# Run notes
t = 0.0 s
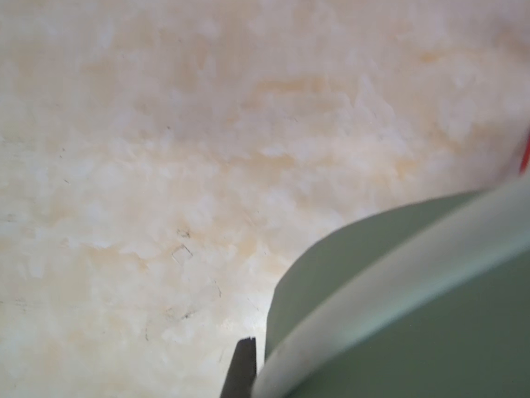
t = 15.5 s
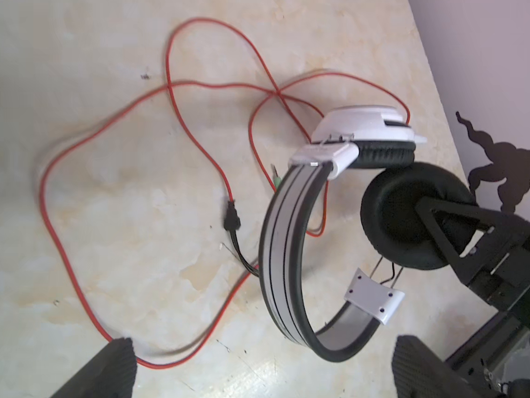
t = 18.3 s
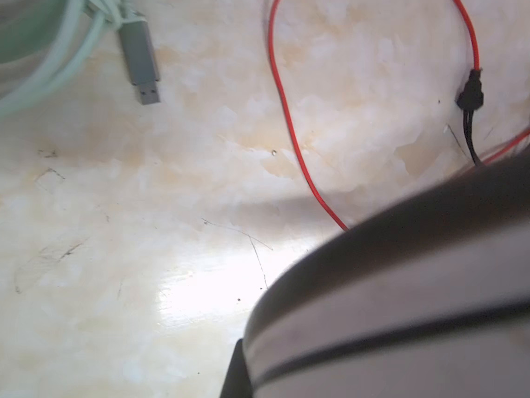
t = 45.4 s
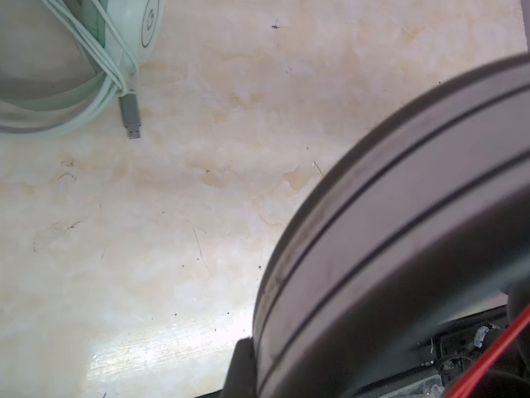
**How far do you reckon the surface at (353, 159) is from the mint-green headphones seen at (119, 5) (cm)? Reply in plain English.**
The distance of the surface at (353, 159) from the mint-green headphones seen at (119, 5) is about 26.8 centimetres.

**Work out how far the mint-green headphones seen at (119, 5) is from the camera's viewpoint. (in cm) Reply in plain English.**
The z-distance from the camera to the mint-green headphones seen at (119, 5) is 24.9 centimetres.

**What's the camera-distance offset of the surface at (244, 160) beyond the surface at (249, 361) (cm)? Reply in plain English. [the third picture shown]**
Along the viewing axis, the surface at (244, 160) lies beyond the surface at (249, 361) by 13.4 centimetres.

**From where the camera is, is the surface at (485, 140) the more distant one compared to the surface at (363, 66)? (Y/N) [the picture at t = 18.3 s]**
Y

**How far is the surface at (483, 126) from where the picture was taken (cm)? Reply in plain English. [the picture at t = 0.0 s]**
Measured from the camera, the surface at (483, 126) is 21.4 centimetres away.

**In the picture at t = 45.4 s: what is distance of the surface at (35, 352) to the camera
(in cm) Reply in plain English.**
The surface at (35, 352) is at a depth of 29.7 centimetres.

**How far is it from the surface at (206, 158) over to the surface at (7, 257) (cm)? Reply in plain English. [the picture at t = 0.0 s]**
The surface at (206, 158) and the surface at (7, 257) are 17.7 centimetres apart.

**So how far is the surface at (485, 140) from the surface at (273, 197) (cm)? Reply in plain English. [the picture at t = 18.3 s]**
The surface at (485, 140) and the surface at (273, 197) are 18.7 centimetres apart.

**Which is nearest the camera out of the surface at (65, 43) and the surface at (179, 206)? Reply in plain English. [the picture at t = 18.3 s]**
Between the surface at (65, 43) and the surface at (179, 206), the lens is nearest to the surface at (65, 43).

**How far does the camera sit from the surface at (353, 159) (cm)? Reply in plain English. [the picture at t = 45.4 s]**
As far as I can tell, the surface at (353, 159) is 7.0 centimetres from the camera.

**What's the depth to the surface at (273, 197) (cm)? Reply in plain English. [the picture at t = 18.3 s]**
The camera sees the surface at (273, 197) at a depth of 22.6 centimetres.

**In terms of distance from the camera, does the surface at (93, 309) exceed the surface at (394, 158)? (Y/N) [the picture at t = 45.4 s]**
Y

